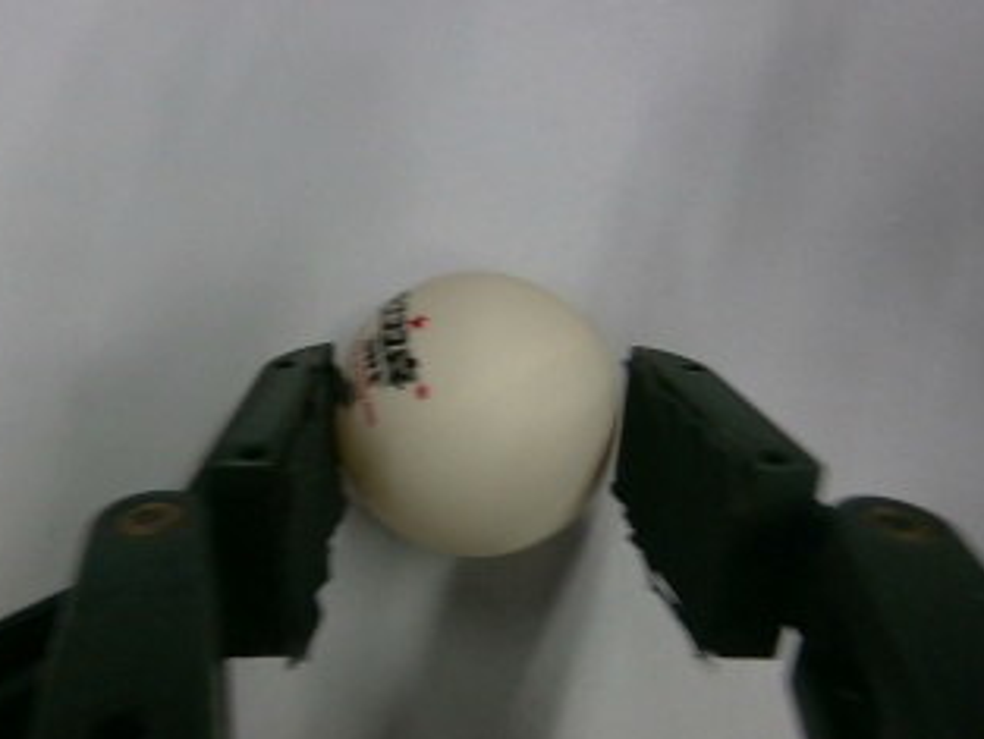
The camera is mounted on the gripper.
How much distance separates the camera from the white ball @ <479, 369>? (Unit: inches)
3.3 inches.
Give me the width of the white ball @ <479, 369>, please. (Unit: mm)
34 millimeters.
